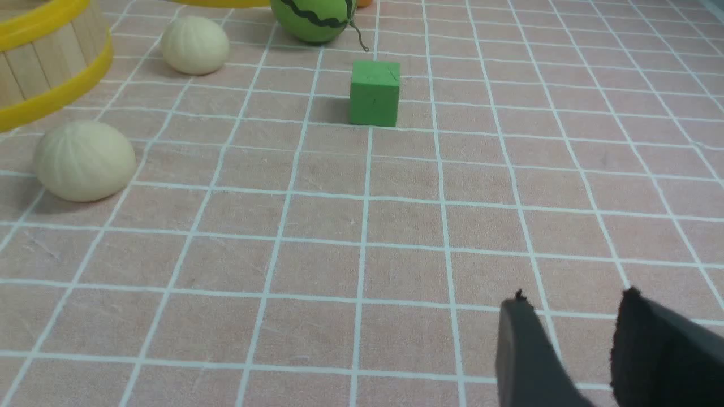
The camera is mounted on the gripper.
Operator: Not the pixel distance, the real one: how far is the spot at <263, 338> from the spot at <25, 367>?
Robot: 10 cm
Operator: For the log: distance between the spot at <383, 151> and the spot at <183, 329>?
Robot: 18 cm
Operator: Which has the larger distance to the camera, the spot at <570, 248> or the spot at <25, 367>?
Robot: the spot at <570, 248>
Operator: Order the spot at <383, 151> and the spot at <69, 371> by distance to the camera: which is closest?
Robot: the spot at <69, 371>
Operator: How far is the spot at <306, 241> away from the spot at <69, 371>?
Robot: 13 cm
